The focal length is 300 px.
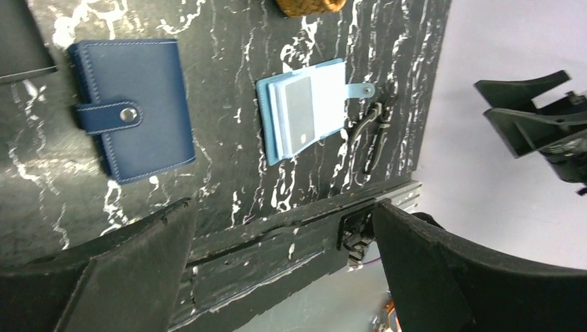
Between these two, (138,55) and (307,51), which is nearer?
(138,55)

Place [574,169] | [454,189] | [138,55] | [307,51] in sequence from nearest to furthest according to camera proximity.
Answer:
[138,55], [307,51], [574,169], [454,189]

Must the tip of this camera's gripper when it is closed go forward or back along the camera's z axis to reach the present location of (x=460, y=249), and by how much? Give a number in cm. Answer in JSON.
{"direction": "back", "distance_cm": 6.7}

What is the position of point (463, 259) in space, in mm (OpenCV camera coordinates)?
(44, 23, 75)

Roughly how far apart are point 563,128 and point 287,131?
358mm

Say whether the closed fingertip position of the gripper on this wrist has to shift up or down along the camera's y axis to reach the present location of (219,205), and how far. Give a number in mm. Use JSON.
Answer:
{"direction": "down", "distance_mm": 23}

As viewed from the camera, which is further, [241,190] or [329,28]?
[329,28]

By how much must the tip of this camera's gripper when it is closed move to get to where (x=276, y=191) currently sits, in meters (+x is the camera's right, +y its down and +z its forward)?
(-0.013, 0.013, 0.249)

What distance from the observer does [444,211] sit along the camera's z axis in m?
0.792

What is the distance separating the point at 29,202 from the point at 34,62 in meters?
0.096

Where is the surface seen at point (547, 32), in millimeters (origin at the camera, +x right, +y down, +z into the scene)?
(531, -281, 606)

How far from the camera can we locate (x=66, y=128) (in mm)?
212

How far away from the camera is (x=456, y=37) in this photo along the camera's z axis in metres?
0.706

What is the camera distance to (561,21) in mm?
592

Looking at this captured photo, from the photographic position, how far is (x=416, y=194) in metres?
0.821

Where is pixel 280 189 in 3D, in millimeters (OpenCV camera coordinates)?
(-10, 28, 404)

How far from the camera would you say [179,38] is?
255 mm

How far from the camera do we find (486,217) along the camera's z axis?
2.371 feet

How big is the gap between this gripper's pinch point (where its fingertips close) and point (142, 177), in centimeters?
14.8

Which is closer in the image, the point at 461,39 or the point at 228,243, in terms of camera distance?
the point at 228,243

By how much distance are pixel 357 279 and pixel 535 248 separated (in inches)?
16.06

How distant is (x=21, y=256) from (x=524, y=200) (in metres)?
0.856

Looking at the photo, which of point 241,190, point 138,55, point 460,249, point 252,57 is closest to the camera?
point 460,249

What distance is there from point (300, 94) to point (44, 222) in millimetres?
273

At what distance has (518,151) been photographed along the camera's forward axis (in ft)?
1.356

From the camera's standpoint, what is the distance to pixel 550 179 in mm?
630

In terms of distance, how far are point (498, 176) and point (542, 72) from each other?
23.5 centimetres
